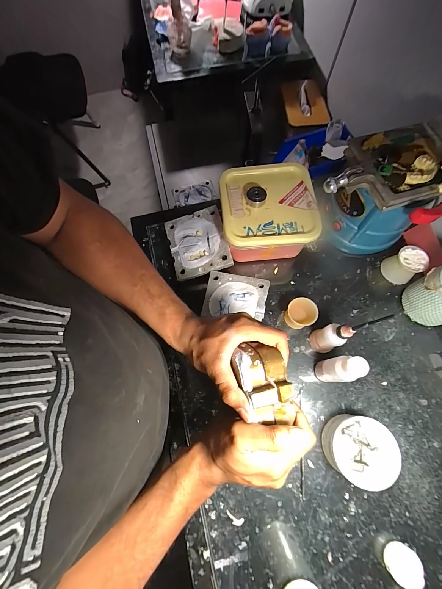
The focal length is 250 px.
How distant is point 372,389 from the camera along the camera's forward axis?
456 millimetres

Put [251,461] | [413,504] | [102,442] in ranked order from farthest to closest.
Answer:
[413,504], [251,461], [102,442]

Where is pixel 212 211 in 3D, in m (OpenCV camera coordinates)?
(-0.017, -0.164, 0.502)

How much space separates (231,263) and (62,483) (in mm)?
379

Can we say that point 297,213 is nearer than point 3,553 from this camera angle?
No

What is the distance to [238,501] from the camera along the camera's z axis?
403 millimetres

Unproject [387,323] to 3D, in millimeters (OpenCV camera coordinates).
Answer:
(324, 56, 494)

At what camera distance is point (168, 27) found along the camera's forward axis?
0.80 meters

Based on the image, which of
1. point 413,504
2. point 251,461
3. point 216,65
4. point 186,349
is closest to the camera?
point 251,461

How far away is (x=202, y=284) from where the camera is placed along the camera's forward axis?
54.7 centimetres

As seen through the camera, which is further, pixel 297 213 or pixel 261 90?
pixel 261 90

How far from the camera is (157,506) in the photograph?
24.5 cm

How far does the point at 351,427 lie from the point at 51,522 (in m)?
0.43

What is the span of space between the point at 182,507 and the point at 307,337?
33.6cm

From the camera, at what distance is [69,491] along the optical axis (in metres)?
0.18

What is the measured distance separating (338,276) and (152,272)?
386mm

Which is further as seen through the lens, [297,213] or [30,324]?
[297,213]

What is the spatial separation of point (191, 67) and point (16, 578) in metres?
1.07

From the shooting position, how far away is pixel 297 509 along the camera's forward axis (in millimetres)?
399

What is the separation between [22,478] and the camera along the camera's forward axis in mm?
151

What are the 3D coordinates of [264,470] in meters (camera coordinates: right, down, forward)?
(0.041, 0.165, 0.238)

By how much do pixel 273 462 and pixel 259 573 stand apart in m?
0.29

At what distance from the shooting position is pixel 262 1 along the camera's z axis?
76.7 centimetres
